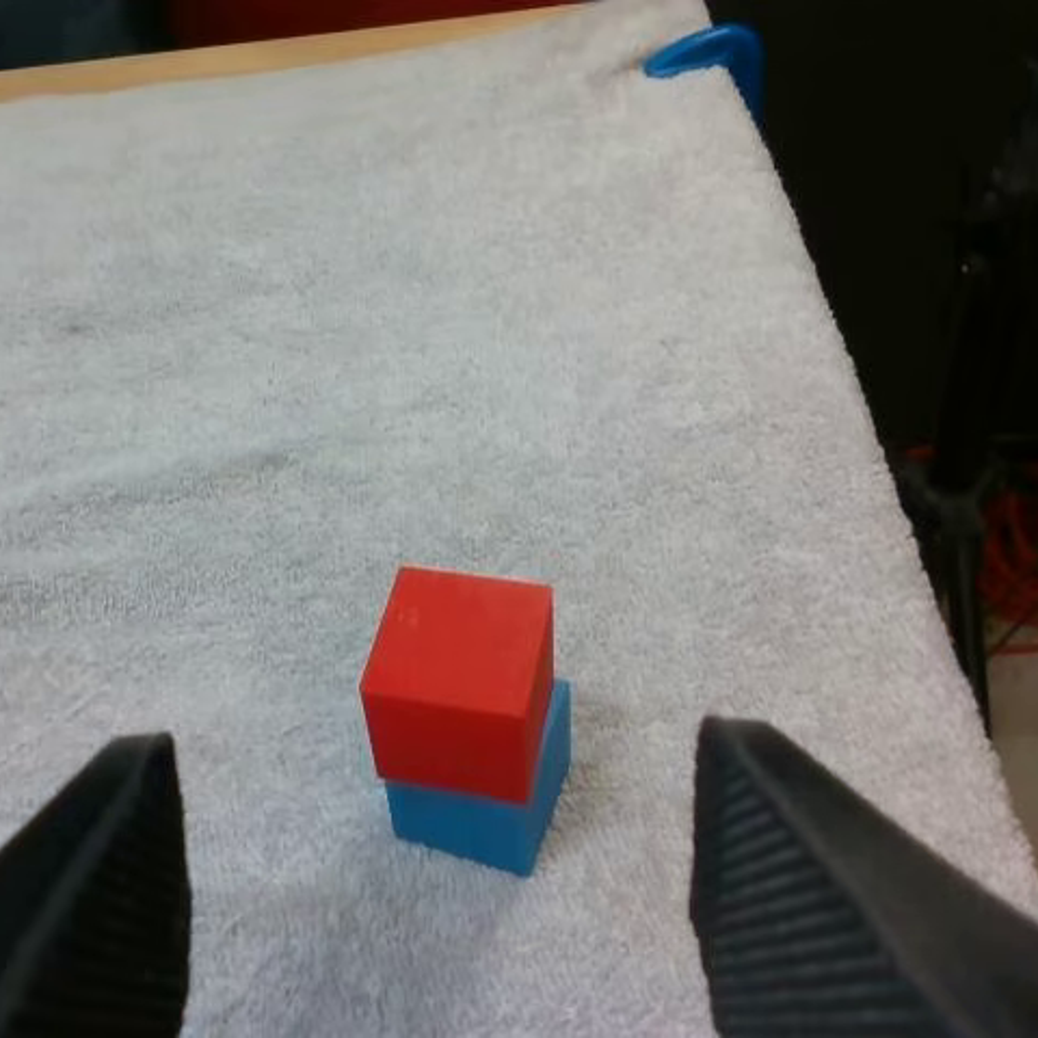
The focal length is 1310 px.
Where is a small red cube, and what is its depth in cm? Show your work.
Pixel: (461, 664)
Edge pixels: (438, 787), (475, 576)
Apparent size = sqrt((475 - 438)^2 + (787 - 576)^2) = 214 px
True size: about 5.3 cm
Depth = focal length * true size / apparent size = 1310 * 5.3 / 214 = 32.4 cm
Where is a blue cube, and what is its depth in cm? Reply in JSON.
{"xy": [498, 833], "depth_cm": 34.1}
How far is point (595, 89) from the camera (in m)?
0.622
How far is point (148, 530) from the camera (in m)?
0.462
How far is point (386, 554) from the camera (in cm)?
44.2
